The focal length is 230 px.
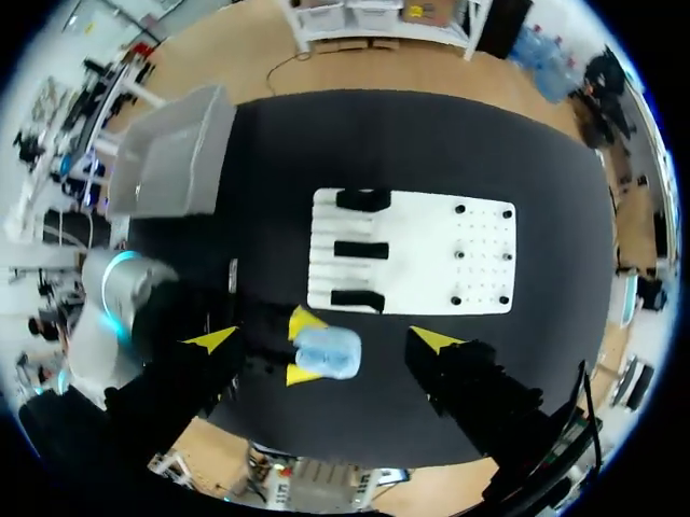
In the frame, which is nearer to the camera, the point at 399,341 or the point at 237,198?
the point at 399,341

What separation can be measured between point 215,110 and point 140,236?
34.0 cm

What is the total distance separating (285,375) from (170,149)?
519 millimetres

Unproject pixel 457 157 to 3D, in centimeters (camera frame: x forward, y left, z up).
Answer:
(27.4, -18.2, 13.6)

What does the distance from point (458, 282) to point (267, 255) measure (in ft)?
0.886

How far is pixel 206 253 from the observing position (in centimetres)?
35.1

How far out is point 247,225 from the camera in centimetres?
33.5

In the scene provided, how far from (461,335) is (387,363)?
11.3 cm

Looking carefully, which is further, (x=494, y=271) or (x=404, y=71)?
(x=404, y=71)

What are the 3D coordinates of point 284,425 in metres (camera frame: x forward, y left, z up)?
(0.318, 0.086, -0.318)

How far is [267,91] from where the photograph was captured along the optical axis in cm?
119.3

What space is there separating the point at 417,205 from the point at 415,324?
0.523 feet

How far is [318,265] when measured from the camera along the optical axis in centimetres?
30.3

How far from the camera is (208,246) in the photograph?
1.150 ft

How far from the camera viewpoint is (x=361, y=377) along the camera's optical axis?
295 millimetres

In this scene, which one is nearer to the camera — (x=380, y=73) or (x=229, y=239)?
(x=229, y=239)

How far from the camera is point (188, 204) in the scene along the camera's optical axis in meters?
0.274

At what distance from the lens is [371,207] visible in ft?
0.876

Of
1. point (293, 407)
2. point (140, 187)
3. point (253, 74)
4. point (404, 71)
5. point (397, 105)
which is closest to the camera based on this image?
point (397, 105)

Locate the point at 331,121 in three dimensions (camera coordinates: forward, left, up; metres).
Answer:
(0.314, 0.000, 0.203)

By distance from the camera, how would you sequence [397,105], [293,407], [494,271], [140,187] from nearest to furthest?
[494,271]
[397,105]
[293,407]
[140,187]

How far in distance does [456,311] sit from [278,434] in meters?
0.383

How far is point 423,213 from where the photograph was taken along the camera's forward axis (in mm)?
278
